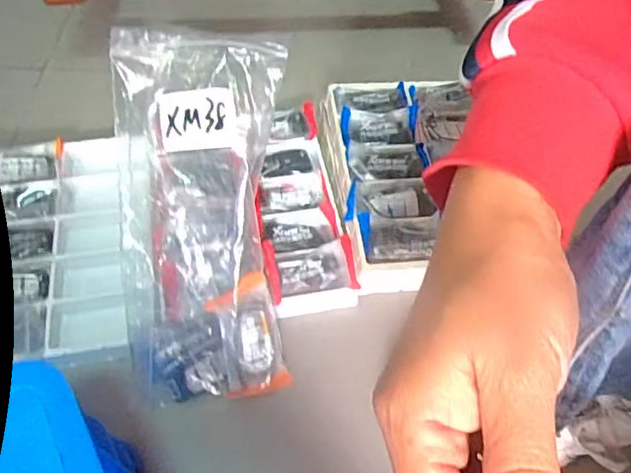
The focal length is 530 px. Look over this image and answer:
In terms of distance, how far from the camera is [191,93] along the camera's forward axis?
369mm

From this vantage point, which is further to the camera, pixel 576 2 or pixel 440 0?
pixel 440 0

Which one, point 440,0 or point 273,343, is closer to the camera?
point 273,343

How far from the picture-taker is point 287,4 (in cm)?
73.4

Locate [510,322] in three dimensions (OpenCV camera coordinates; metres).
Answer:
(0.055, 0.024, 0.149)

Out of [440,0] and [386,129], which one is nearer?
[386,129]

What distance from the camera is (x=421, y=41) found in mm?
708

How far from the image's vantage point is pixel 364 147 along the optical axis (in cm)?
52.7

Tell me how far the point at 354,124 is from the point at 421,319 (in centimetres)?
40.7

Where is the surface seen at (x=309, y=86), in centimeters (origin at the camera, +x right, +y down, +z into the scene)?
(-0.8, -18.8, 66.1)

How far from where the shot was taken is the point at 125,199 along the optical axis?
0.41 meters

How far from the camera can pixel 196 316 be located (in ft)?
1.41

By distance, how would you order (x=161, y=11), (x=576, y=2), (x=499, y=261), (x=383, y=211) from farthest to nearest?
(x=161, y=11) > (x=383, y=211) > (x=576, y=2) > (x=499, y=261)

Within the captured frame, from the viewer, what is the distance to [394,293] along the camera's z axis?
0.49 metres

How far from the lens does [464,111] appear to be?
569 mm

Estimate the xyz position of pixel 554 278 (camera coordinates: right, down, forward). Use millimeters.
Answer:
(70, 12, 155)

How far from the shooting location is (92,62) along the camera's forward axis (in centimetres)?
63.0

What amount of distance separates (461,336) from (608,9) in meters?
0.13

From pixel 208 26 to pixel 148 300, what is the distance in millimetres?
437

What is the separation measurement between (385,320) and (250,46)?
10.39 inches

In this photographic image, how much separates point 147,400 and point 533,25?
14.76 inches

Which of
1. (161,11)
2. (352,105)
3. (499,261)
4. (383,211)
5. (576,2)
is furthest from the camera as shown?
(161,11)
